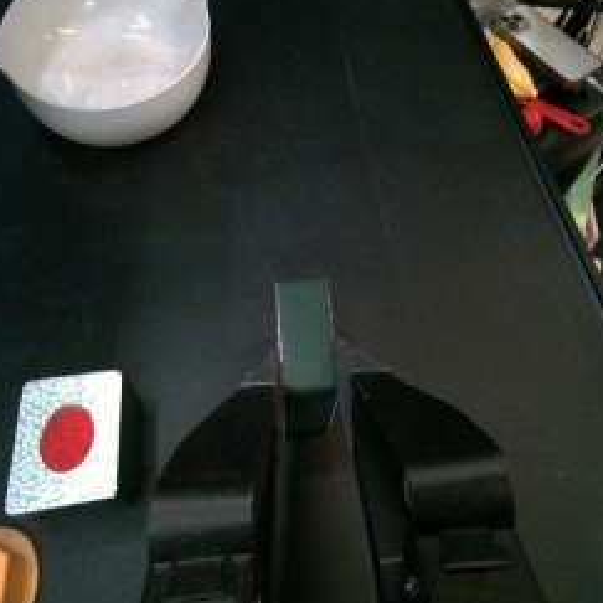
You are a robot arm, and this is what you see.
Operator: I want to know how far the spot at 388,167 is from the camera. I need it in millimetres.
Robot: About 253 millimetres
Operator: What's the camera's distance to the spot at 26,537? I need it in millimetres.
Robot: About 155 millimetres
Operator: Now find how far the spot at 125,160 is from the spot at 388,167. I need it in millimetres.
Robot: About 165 millimetres
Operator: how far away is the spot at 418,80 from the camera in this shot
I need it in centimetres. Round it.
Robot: About 28 centimetres
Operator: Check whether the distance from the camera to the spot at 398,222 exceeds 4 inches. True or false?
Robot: True
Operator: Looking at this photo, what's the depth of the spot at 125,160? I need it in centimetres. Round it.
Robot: About 24 centimetres
